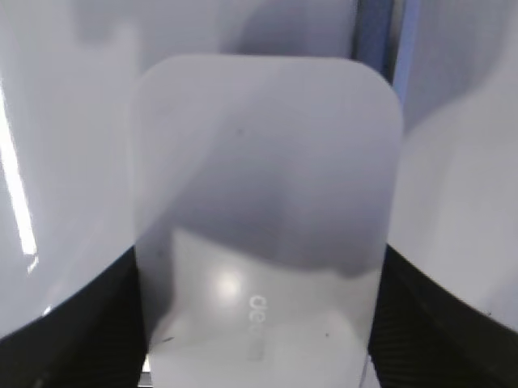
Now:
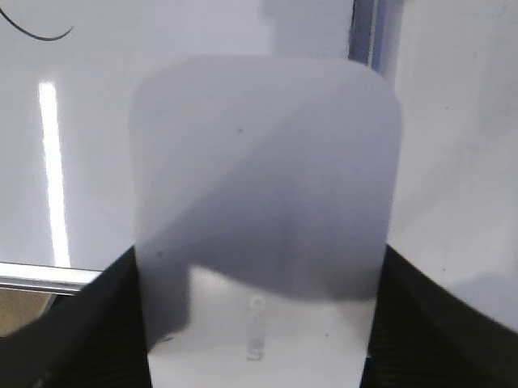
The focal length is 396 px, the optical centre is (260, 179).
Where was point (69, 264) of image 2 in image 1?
out of view
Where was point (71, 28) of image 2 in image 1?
out of view
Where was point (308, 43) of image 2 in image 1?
out of view
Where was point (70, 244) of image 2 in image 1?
out of view
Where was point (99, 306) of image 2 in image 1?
on the gripper
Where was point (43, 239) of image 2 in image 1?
out of view
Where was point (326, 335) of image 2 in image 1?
moved
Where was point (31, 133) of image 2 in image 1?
out of view
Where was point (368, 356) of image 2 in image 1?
moved
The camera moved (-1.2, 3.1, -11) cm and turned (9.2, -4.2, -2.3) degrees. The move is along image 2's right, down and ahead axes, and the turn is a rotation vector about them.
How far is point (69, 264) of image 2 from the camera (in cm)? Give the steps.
Match in image 1: out of view, so can't triangulate
Depth by eye ~ 29.0 cm
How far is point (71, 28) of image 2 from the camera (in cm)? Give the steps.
Match in image 1: out of view, so can't triangulate
Depth by eye ~ 25.0 cm
